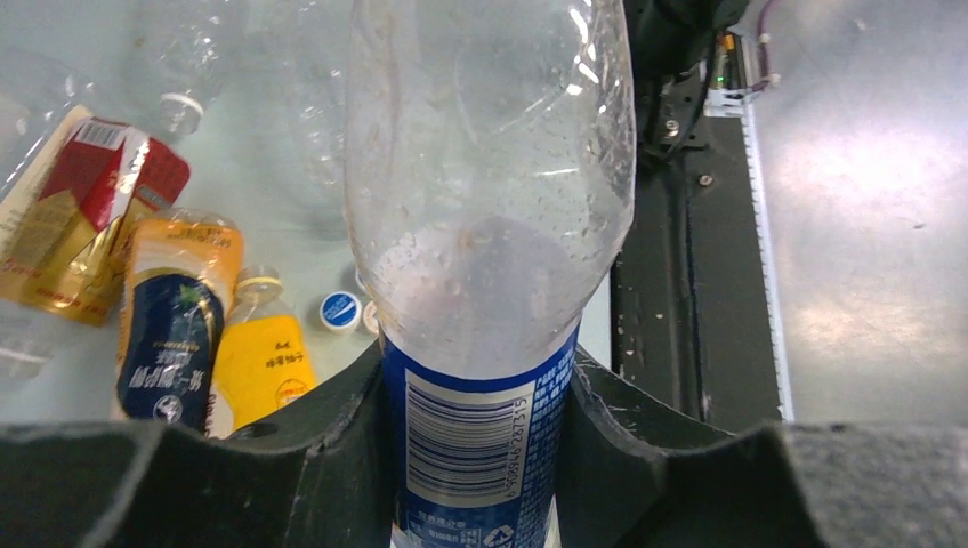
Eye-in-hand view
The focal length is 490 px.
Query: Toward which side of the frame must the dark-blue label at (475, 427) be moved to get to the orange-yellow bottle? Say left or right.
Result: left
Query: Looking at the gripper camera image, is the white cap at (340, 308) wider than 0.7in?
Result: yes
Query: would the white cap at (340, 308) travel farther from the camera or closer to it on its way to the dark-blue label?
Result: closer
Query: For the dark-blue label to reach the orange-yellow bottle, which depth direction relative to the camera is needed: farther or closer?
Result: farther
